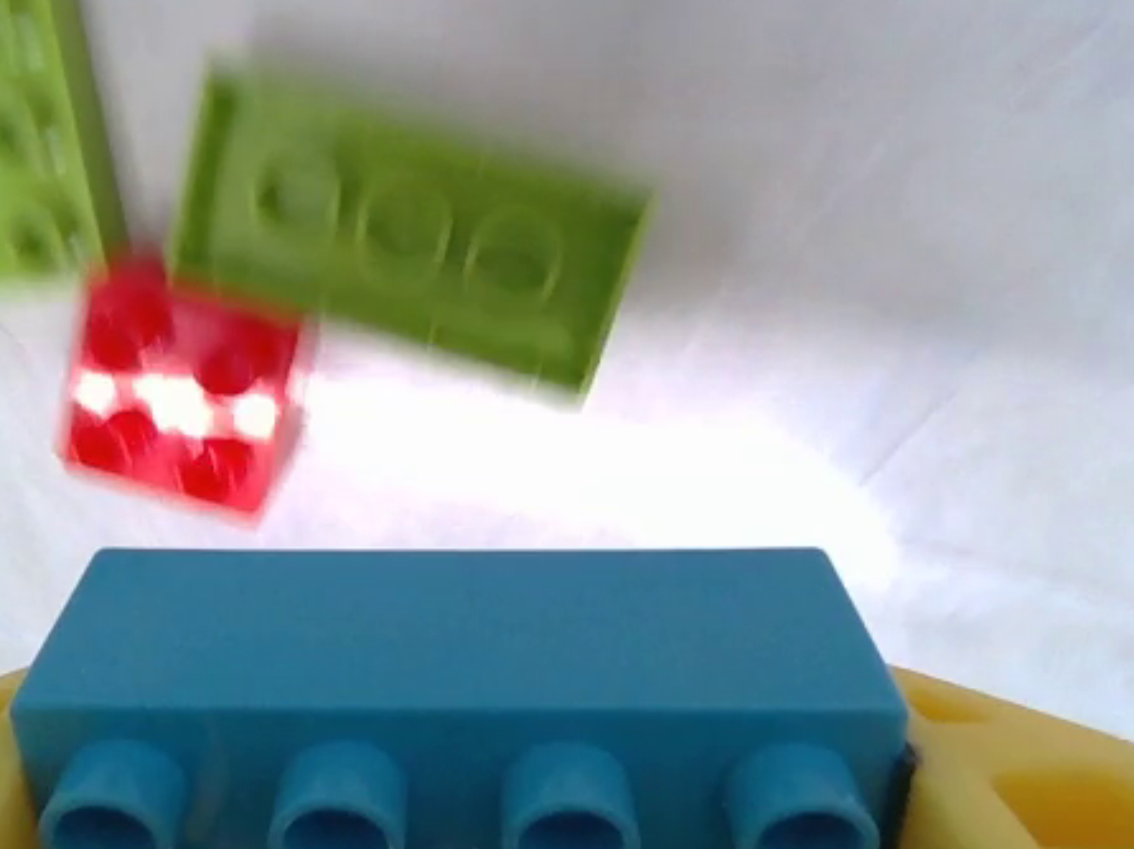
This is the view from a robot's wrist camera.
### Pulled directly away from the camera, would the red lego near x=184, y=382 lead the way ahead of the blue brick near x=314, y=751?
Yes.

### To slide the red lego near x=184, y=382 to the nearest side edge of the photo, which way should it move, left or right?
Left.

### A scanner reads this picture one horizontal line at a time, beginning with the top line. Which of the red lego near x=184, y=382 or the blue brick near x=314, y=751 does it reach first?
The red lego.

